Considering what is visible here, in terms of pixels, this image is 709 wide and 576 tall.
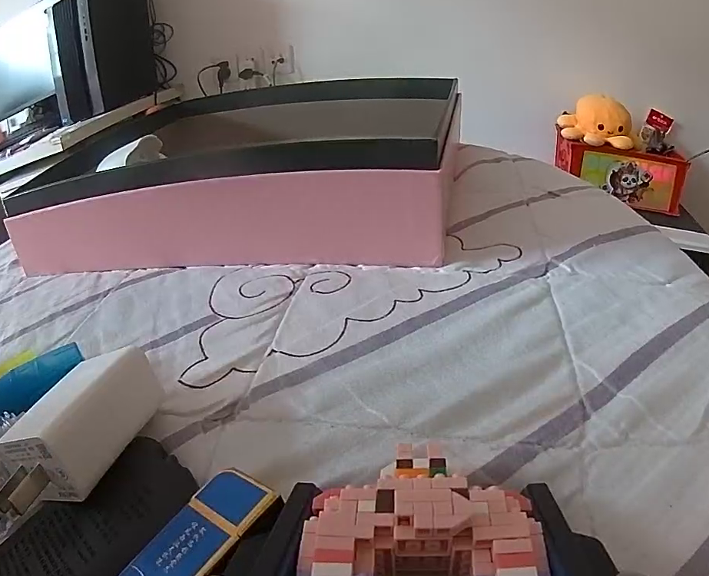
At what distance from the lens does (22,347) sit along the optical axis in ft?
0.644

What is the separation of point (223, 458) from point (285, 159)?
0.424 ft

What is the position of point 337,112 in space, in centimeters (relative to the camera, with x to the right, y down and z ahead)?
(-1.9, -16.0, 41.0)

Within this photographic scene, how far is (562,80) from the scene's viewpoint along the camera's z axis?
1111 millimetres

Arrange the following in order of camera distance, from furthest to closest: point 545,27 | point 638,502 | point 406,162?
point 545,27
point 406,162
point 638,502

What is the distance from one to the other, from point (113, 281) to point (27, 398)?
104 mm

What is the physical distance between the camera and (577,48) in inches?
41.52

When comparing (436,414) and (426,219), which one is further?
(426,219)

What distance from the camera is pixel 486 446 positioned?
120mm

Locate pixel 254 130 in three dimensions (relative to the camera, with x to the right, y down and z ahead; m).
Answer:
(-0.097, -0.153, 0.433)

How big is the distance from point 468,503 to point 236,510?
0.175 feet

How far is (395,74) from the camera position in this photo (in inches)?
47.72

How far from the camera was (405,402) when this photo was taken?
139mm

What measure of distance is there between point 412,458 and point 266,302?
11.0cm

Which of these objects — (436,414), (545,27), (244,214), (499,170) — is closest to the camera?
(436,414)

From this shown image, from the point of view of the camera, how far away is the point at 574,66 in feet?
3.551

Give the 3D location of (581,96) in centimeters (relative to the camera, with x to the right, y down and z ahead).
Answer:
(58.6, -55.3, 111.9)

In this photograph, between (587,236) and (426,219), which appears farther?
(587,236)

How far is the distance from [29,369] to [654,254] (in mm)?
287

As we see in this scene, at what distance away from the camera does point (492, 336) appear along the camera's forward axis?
0.531ft

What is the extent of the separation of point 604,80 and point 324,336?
1276 millimetres

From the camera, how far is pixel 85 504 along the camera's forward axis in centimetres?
10.9

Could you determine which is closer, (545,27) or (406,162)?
(406,162)
